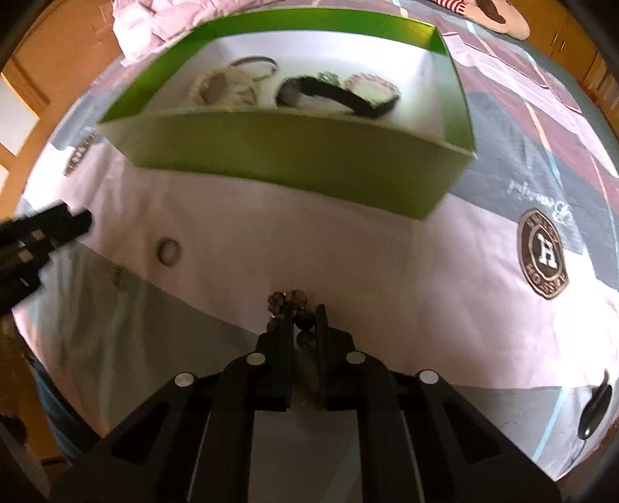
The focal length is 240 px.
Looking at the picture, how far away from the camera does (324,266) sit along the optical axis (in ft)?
0.475

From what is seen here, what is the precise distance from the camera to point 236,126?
0.358 feet

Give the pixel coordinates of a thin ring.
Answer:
(169, 252)

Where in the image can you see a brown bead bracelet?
[288,298]

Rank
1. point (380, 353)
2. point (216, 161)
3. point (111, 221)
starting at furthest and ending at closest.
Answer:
point (111, 221) > point (216, 161) > point (380, 353)

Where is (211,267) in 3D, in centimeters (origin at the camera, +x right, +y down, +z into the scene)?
(-6.4, 1.0, 15.1)

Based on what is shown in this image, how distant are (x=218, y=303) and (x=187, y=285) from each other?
1.08 inches

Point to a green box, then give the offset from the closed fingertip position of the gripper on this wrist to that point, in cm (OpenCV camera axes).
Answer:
[293, 154], offset (-0.8, -9.0, -0.6)

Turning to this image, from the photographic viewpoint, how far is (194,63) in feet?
0.653

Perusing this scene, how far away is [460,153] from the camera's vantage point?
0.265 feet

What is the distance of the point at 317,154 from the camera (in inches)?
4.67

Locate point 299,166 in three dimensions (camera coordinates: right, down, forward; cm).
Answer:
(-0.4, -5.0, 13.4)

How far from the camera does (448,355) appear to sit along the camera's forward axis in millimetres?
121

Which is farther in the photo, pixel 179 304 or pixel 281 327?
pixel 179 304

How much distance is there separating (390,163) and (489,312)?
0.399ft

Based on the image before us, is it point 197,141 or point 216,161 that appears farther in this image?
point 216,161

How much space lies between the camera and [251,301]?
0.143 meters

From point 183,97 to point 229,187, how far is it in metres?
0.169

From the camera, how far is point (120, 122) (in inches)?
4.54

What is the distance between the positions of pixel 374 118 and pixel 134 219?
226 mm
